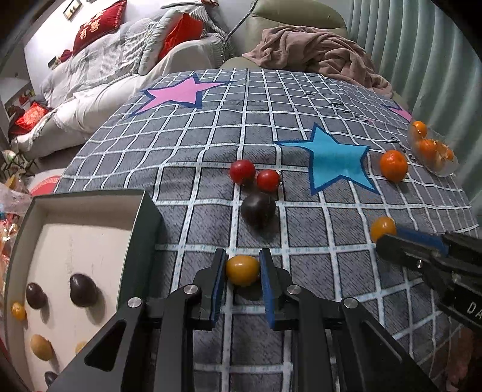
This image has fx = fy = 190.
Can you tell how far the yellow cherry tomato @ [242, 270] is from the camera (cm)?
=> 10.8
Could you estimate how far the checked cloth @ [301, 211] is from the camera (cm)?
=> 15.2
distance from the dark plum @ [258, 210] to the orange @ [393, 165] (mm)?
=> 170
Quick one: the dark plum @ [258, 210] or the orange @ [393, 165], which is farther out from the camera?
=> orange
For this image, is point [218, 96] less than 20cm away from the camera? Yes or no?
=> no
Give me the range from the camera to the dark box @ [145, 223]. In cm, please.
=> 12.2
